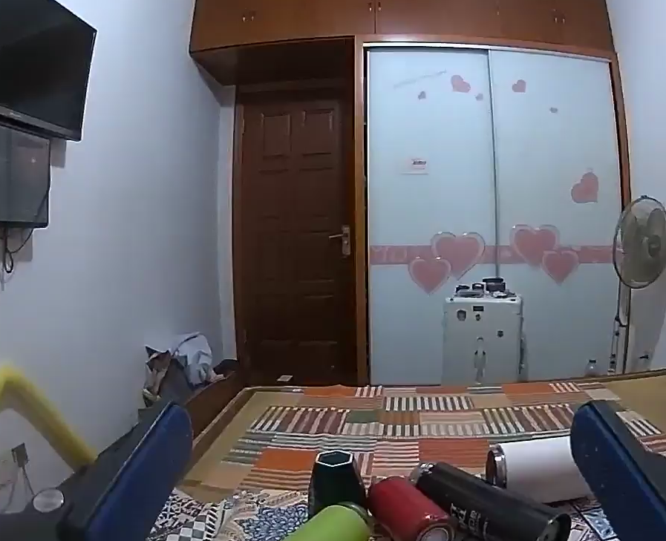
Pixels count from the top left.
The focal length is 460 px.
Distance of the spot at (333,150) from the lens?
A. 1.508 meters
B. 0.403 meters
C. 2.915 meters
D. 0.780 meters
C
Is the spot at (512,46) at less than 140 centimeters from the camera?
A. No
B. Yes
A
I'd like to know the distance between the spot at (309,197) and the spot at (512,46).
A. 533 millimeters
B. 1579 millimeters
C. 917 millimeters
B
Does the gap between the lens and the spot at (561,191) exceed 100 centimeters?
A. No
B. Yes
B
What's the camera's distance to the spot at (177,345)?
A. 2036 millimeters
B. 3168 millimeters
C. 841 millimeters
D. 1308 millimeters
A
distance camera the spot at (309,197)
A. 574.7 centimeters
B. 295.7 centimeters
B
